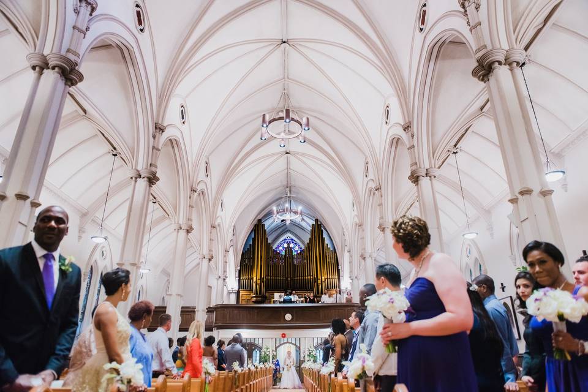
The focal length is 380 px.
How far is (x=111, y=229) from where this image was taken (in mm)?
15516

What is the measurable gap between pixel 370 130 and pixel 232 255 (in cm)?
1355

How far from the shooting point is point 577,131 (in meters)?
8.83

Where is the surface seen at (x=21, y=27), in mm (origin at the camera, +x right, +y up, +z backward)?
(-4633, 2861, -6391)

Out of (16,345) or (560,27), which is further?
(560,27)

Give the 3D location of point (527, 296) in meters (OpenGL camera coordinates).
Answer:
(1.86, -0.80, -2.98)

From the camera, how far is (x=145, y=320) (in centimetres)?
350

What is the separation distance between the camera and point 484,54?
221 inches

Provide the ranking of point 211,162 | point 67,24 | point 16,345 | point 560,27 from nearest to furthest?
point 16,345 < point 67,24 < point 560,27 < point 211,162

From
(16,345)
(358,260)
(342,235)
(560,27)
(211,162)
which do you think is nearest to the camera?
(16,345)

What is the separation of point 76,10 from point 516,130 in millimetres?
6856

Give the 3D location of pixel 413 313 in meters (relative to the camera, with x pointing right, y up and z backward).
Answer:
(0.56, -0.55, -1.75)

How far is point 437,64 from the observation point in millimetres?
8445

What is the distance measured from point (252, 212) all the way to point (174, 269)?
11874 millimetres

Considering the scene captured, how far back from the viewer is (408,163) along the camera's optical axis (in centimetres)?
1281

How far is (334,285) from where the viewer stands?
23375 millimetres

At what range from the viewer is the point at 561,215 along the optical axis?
9469mm

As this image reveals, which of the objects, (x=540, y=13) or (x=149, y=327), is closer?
(x=540, y=13)

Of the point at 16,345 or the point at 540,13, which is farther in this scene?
the point at 540,13

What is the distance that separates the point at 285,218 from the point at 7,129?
36.2 feet

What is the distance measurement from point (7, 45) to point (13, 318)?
8.54 meters

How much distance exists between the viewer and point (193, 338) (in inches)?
197

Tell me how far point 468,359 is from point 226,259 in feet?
60.7
